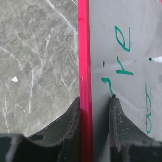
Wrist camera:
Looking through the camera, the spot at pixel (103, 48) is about 13.9cm away.
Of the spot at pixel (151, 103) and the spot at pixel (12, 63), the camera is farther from the spot at pixel (12, 63).
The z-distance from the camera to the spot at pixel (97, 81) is 12.6cm.
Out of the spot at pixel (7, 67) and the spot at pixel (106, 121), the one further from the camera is the spot at pixel (7, 67).
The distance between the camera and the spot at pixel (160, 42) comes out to 30.4cm.
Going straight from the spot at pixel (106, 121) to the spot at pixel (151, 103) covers 12.3cm.
